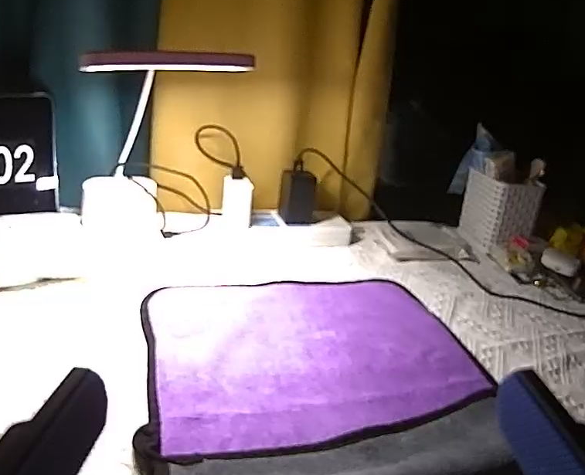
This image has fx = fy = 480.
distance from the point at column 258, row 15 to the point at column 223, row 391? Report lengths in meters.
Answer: ~0.438 m
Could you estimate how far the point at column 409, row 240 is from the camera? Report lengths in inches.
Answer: ~25.3 in
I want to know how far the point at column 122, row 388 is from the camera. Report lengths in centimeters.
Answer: ~33.5 cm
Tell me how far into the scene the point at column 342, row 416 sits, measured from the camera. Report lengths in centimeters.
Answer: ~34.0 cm
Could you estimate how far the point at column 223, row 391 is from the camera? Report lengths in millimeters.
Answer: ~349 mm
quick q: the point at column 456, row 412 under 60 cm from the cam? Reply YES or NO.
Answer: YES
